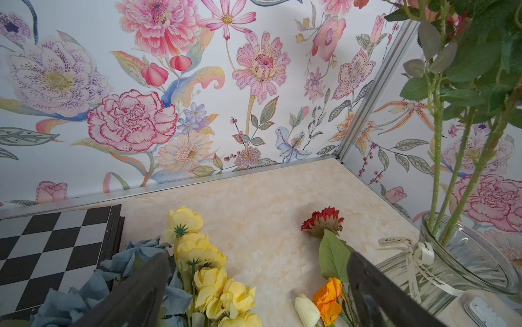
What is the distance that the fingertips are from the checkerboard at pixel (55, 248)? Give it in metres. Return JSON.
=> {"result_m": 0.369}
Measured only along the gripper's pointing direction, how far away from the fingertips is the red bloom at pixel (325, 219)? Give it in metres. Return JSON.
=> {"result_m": 0.246}
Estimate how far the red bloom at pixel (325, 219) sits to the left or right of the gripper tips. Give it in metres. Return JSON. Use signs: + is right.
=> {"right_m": 0.149}
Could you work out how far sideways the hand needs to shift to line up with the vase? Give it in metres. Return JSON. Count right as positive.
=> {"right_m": 0.214}
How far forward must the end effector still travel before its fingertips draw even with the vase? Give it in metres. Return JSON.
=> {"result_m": 0.067}
